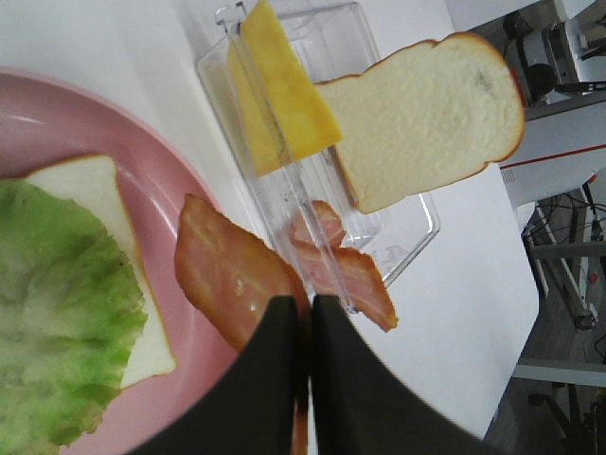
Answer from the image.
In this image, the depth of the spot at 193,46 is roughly 290 mm.
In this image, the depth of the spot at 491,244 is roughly 554 mm.
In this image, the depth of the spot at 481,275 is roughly 523 mm.
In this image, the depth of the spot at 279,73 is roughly 241 mm.
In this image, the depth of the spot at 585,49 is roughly 2971 mm.
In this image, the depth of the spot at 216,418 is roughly 68 mm.
